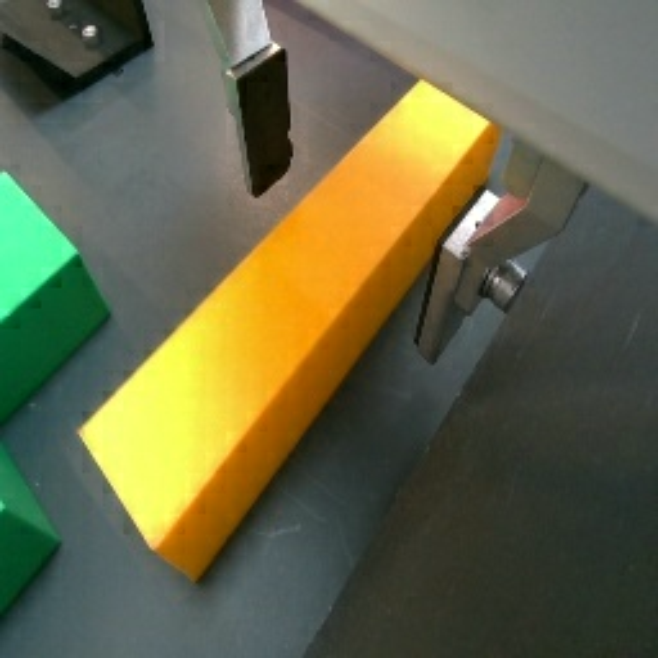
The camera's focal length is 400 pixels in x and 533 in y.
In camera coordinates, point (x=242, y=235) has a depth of 19.7 cm.
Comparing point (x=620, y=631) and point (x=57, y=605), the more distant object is point (x=57, y=605).
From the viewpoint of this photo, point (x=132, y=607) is 12.7 cm away.
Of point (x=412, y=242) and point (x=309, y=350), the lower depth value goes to point (x=309, y=350).
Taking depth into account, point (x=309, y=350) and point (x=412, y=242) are 5.8 cm apart.
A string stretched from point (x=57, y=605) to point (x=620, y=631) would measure 15.2 cm.
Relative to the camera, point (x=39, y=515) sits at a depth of 13.5 cm.
